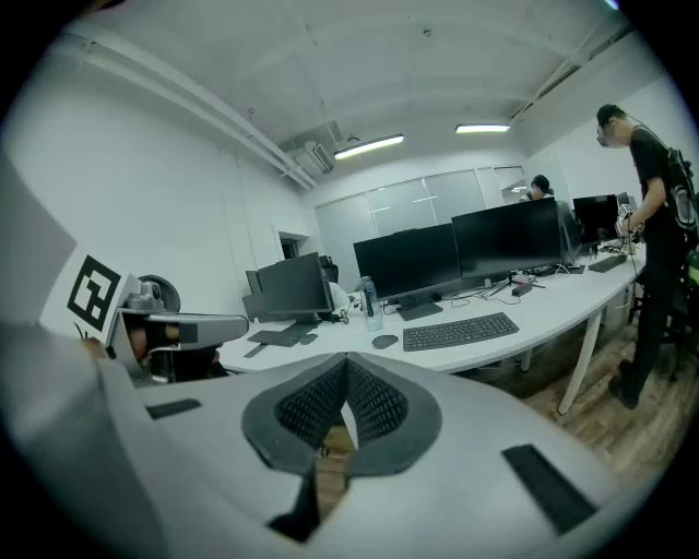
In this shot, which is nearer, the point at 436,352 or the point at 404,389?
the point at 404,389

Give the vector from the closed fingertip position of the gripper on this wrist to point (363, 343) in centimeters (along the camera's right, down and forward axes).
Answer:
(6.7, 24.0, 56.1)

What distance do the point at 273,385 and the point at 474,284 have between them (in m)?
1.157

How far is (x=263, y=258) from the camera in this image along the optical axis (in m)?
2.002

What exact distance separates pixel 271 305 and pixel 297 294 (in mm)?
286

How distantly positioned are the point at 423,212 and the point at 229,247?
322.1 cm

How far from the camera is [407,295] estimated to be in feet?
2.854

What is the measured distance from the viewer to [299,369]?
80 mm

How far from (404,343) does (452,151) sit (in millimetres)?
3979

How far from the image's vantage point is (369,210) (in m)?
3.184

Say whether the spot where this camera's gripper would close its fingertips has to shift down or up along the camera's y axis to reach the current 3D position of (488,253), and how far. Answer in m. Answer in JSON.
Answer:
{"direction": "up", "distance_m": 0.165}

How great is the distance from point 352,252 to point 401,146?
247.3 centimetres

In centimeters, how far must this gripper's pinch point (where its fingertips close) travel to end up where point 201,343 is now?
12.3

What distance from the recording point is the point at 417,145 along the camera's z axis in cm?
274.0

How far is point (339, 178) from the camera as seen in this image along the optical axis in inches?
125.88

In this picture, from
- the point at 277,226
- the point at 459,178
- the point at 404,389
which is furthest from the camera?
the point at 459,178

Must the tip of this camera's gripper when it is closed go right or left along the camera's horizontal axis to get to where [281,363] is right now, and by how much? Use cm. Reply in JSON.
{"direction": "left", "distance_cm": 28.0}

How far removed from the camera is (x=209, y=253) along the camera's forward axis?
4.142 feet

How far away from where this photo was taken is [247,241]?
177.1 centimetres

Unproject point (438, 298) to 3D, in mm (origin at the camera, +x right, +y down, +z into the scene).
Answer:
(528, 144, 898)

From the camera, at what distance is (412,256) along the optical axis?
31.47 inches

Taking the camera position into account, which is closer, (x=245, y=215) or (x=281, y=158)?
(x=245, y=215)

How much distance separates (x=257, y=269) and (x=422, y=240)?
183.4cm

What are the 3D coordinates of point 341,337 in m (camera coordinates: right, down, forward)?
(-0.037, 0.307, 0.763)

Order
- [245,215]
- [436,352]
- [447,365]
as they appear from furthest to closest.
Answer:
[245,215], [436,352], [447,365]

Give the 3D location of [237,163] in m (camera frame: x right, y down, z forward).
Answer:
(-1.498, -1.497, 1.715)
